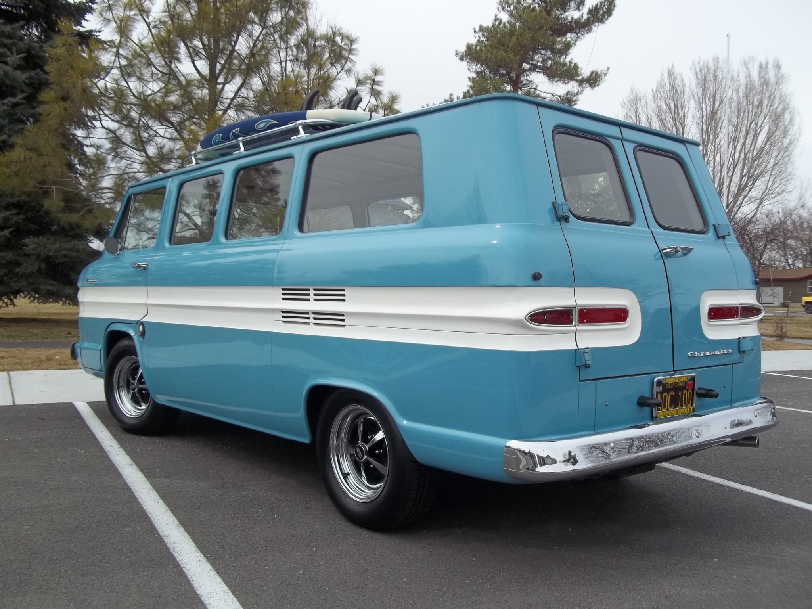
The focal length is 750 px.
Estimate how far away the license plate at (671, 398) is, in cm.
291.0
